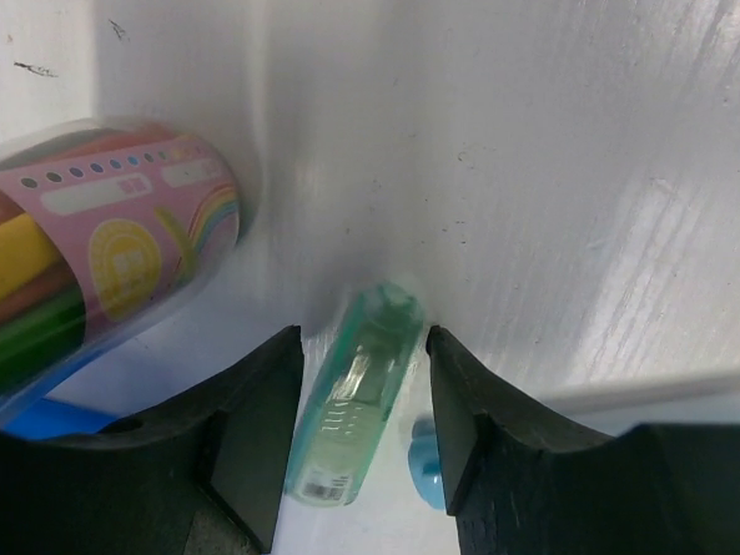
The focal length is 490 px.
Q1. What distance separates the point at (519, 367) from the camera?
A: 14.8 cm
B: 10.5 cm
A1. A

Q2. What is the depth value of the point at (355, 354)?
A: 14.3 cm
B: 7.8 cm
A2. A

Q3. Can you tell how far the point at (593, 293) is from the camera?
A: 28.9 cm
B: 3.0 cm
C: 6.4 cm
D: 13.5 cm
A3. D

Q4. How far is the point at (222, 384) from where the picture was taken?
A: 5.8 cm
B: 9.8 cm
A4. B

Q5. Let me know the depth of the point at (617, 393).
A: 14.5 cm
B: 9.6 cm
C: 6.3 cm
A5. A

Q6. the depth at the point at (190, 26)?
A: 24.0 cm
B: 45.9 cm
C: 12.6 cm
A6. C

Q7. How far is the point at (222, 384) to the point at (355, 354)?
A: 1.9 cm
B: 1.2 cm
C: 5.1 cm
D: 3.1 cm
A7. C

